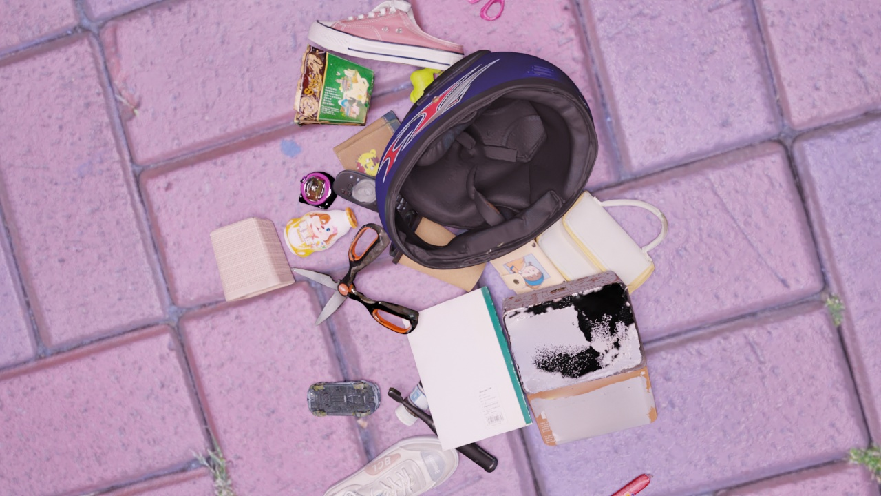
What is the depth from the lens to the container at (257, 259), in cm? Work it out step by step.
Opposite edges: (239, 221), (262, 294)
Physical size across the line of sight: about 11.9 cm
Size in the image = sqrt((262 - 239)^2 + (294 - 221)^2) = 77 px
Focal length: about 630 px
Distance from the camera = focal length * physical size / size in the image = 630 * 11.9 / 77 = 97.4 cm
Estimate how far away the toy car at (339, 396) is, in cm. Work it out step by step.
Opposite edges: (307, 400), (380, 396)
Physical size across the line of sight: about 11.7 cm
Size in the image = sqrt((380 - 307)^2 + (400 - 396)^2) = 73 px
Distance from the camera = focal length * physical size / size in the image = 630 * 11.7 / 73 = 101.0 cm
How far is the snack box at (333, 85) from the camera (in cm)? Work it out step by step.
Opposite edges: (297, 85), (373, 85)
Physical size across the line of sight: about 11.5 cm
Size in the image = 373 - 297 = 76 px
Distance from the camera = focal length * physical size / size in the image = 630 * 11.5 / 76 = 95.3 cm
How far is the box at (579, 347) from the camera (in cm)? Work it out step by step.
Opposite edges: (560, 284), (599, 435)
Physical size across the line of sight: about 22.6 cm
Size in the image = sqrt((599 - 560)^2 + (435 - 284)^2) = 156 px
Distance from the camera = focal length * physical size / size in the image = 630 * 22.6 / 156 = 91.3 cm
